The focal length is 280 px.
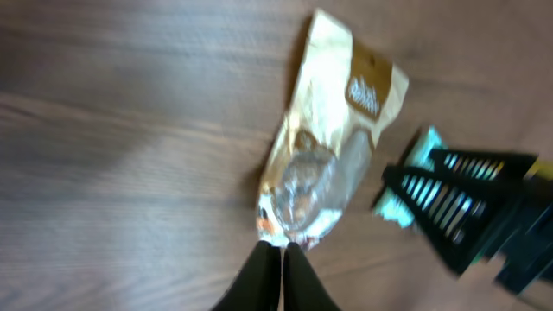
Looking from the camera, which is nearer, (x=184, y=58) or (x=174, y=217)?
(x=184, y=58)

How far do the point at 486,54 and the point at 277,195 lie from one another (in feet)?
1.110

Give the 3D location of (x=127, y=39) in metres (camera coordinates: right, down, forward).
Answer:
(-0.108, -0.084, 0.199)

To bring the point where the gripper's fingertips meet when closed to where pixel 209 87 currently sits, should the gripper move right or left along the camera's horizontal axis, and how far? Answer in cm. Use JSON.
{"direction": "left", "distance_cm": 5.7}

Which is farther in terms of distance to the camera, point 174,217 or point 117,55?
point 174,217

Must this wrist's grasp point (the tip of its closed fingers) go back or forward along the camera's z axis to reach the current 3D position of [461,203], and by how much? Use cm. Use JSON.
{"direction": "forward", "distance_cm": 9.4}

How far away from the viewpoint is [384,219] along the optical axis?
15.79 inches

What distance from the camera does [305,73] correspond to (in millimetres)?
243

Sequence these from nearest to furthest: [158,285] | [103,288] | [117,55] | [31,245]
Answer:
1. [117,55]
2. [31,245]
3. [103,288]
4. [158,285]

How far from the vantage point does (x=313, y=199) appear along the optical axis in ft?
0.914

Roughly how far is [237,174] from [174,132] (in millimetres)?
72

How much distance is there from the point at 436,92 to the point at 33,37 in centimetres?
39.7

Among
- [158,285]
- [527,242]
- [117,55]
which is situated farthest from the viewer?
[158,285]

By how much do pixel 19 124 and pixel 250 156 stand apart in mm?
173

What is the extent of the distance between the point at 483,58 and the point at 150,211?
1.446 ft

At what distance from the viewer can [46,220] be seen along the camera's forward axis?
0.718ft

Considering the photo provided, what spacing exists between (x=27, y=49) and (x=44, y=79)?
0.74 inches

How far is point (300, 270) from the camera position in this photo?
0.071 metres

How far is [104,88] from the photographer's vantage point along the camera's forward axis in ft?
0.668

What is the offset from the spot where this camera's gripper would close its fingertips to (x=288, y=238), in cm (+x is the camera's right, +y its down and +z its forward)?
(1.1, 4.7, 18.3)

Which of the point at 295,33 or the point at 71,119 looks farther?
the point at 295,33

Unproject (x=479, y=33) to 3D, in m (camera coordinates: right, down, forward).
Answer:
(0.250, -0.153, 0.346)

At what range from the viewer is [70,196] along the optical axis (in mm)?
220

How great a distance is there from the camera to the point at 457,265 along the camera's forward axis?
0.176m

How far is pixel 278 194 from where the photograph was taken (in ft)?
0.869

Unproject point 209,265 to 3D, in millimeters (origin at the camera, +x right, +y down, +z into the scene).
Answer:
(-74, 118, 302)

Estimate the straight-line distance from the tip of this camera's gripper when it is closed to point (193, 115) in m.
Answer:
0.173
